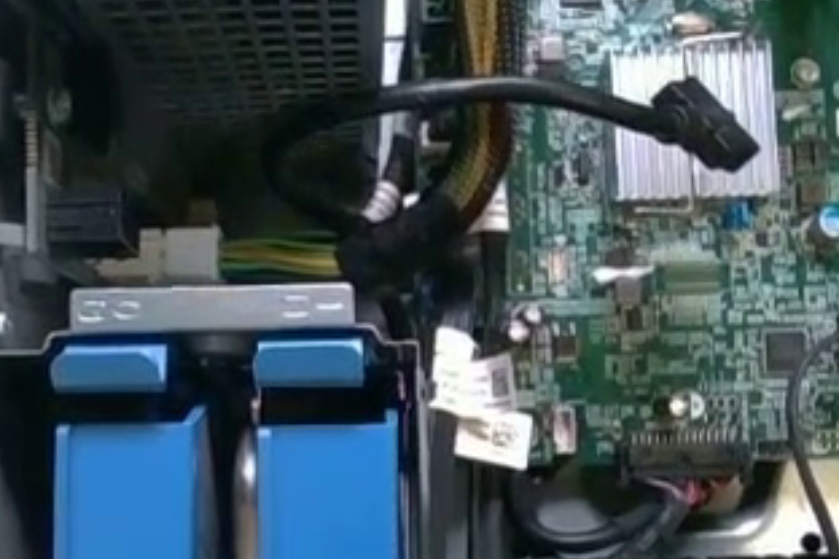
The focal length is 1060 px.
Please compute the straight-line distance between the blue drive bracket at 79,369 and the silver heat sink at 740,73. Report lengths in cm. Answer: 22.1 centimeters or so.
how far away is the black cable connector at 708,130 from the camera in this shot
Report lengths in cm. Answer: About 24.0 centimeters.
